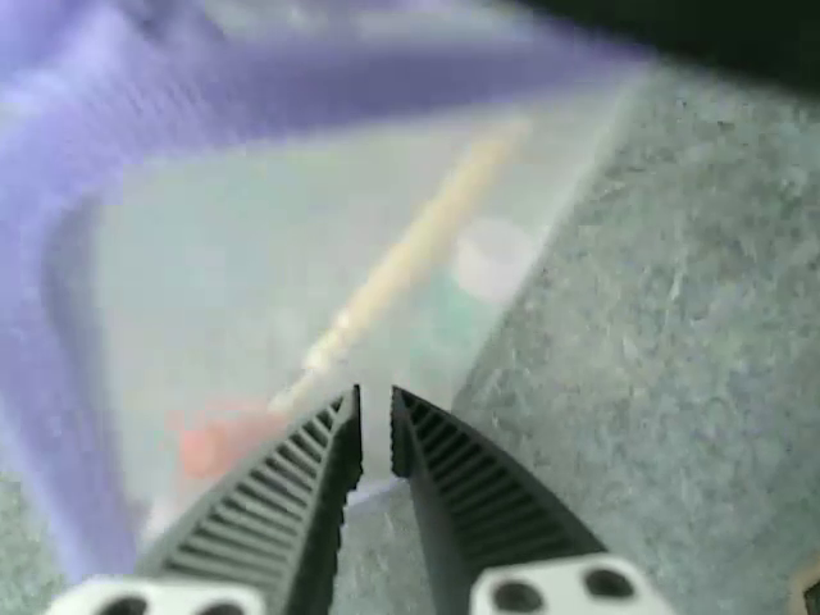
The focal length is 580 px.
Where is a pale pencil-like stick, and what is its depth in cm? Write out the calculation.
Position in the image: (411, 256)
Opposite edges: (385, 256), (415, 280)
Size in the image = sqrt((415 - 385)^2 + (280 - 256)^2) = 38 px
Physical size: about 2.1 cm
Depth = focal length * physical size / size in the image = 580 * 2.1 / 38 = 32.1 cm
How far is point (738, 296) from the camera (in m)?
0.295
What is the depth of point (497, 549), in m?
0.078
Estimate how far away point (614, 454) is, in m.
0.267
